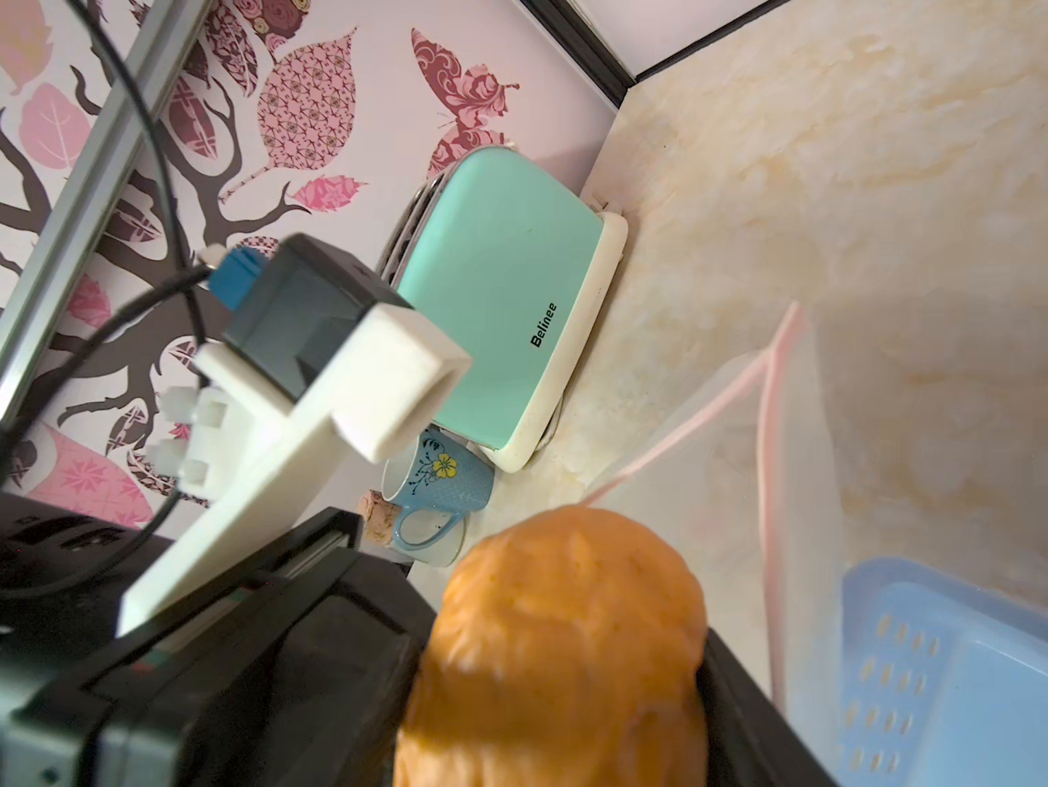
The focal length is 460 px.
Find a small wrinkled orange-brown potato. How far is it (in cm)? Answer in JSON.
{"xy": [554, 711], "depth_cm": 6.7}
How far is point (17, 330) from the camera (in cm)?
41.4
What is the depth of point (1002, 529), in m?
0.20
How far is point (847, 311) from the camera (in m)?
0.28
